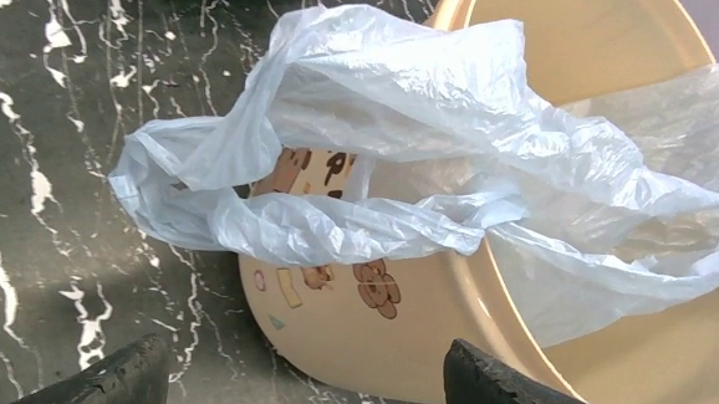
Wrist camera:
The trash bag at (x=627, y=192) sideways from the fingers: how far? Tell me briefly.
It's 11.3cm to the right.
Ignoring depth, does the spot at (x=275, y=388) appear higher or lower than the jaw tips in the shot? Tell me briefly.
In the shot, the spot at (x=275, y=388) appears lower than the jaw tips.
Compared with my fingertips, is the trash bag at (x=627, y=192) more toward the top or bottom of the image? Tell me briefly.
The trash bag at (x=627, y=192) is closer to the top edge than the fingertips.
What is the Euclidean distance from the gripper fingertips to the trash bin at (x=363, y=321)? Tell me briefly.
It's 11.9cm.
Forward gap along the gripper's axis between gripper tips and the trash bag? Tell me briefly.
6.3cm forward.
